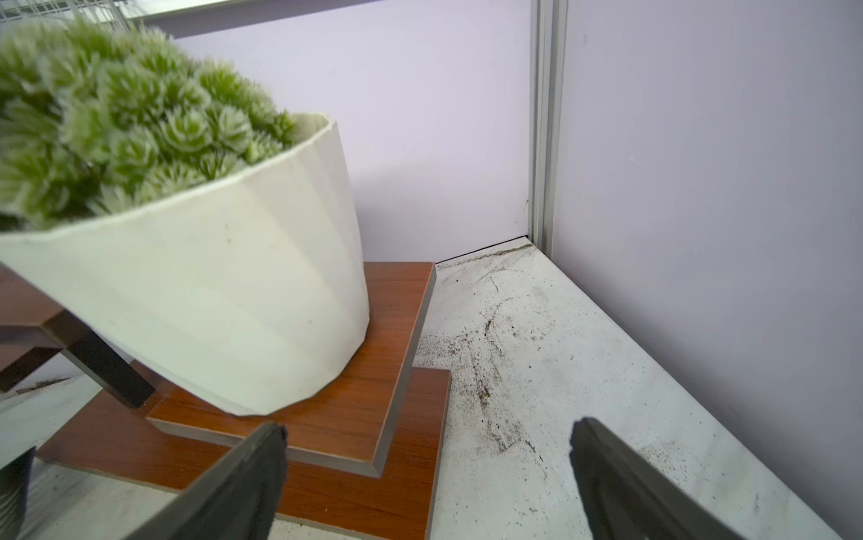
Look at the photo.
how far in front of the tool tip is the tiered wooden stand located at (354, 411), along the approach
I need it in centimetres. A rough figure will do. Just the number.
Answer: 5
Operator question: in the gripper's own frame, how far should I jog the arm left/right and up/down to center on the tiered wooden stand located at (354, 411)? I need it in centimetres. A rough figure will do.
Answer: left 4, down 5
